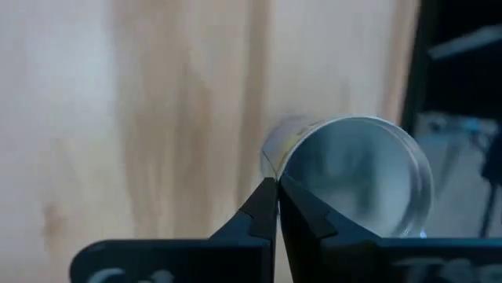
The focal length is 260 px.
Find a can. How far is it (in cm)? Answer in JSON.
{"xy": [351, 157], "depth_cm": 14.2}
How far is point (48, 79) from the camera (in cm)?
15.9
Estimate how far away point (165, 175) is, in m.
0.19
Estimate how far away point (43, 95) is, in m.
0.16
